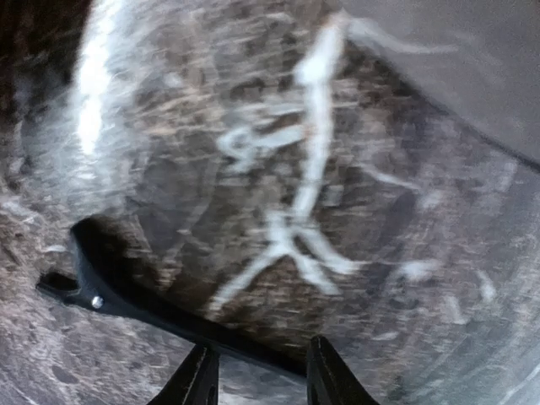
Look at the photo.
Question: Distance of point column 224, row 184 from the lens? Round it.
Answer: 0.07 m.

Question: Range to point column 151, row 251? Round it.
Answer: 0.08 m.

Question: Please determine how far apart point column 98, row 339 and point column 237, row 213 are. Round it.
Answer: 0.08 m.

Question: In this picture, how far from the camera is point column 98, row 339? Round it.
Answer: 0.09 m.

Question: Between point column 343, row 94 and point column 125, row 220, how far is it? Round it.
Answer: 0.07 m.

